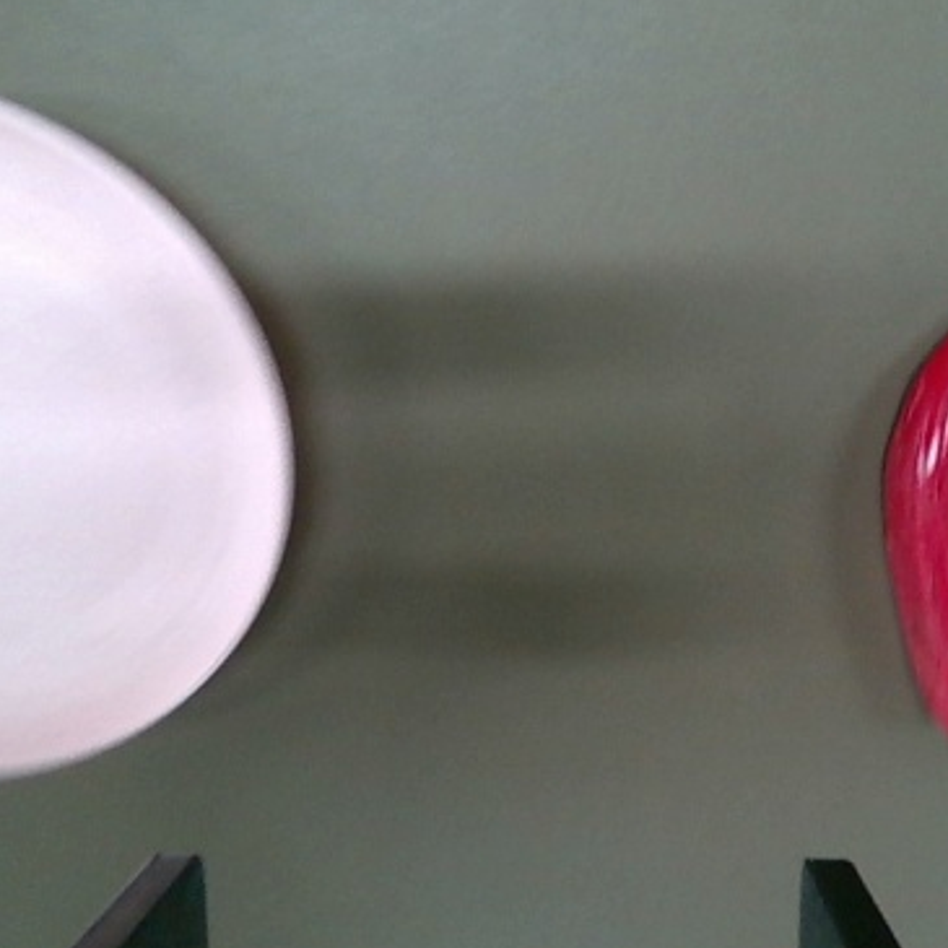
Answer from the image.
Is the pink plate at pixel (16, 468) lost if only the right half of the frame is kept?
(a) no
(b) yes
b
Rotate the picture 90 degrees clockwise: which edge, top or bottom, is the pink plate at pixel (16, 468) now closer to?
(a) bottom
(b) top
b
